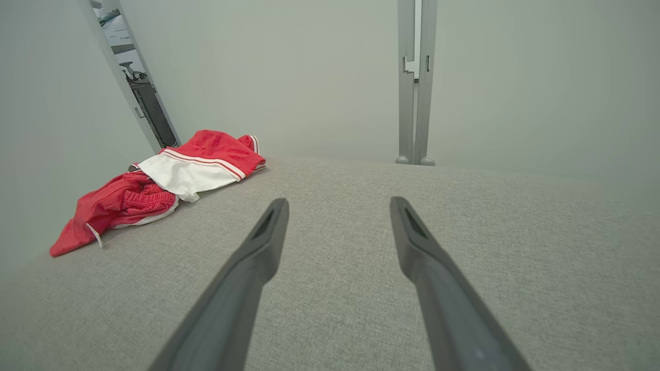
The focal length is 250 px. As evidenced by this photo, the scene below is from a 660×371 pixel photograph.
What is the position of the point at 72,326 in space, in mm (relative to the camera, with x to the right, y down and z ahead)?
(-273, 150, 253)

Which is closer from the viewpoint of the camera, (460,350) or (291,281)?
(460,350)

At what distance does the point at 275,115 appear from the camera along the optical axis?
0.839 m

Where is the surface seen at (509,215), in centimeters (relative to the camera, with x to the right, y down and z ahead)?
(20.4, 3.4, 28.6)

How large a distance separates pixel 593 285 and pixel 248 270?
0.921 ft

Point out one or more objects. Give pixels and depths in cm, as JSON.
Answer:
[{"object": "garment", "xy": [129, 201], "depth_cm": 36.5}]

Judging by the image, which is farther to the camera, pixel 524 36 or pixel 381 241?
pixel 524 36

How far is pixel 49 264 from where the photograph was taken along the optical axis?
0.345 metres

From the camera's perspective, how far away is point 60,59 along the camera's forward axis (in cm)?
62.3

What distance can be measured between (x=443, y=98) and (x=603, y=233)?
17.69 inches

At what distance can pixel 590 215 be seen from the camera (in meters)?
0.273

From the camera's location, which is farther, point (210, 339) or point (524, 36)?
point (524, 36)

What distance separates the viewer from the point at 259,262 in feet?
0.263

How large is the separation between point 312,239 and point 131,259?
23.7 centimetres

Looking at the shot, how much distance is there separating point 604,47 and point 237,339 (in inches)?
28.71

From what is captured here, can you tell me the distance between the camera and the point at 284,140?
2.883ft

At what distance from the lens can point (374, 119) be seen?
712mm

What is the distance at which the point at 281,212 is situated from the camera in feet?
0.326
